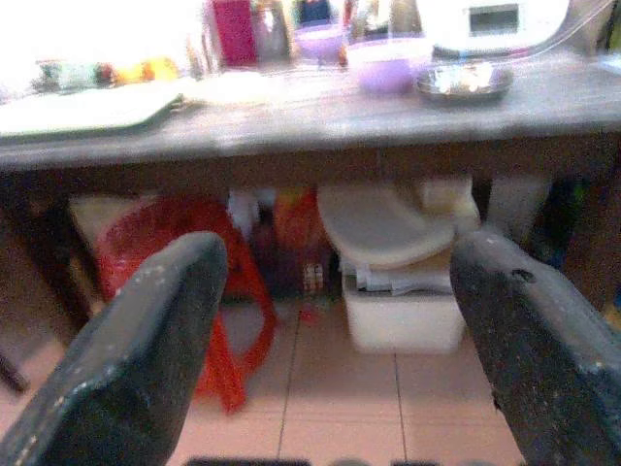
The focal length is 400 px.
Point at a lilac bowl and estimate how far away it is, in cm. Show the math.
Location: (320, 43)
Opposite edges: (297, 43), (343, 43)
Span in pixels = 343 − 297 = 46 px
True span ≈ 10.3 cm
Depth = focal length × true span / span in pixels = 400 × 10.3 / 46 = 89.6 cm
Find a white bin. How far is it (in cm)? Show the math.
Location: (410, 322)
Opposite edges: (347, 312), (460, 333)
Span in pixels = √((460 − 347)² + (333 − 312)²) = 115 px
True span ≈ 29.2 cm
Depth = focal length × true span / span in pixels = 400 × 29.2 / 115 = 101.6 cm
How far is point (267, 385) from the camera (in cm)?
100.9
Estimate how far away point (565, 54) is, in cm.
71.1
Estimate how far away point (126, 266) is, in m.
0.742
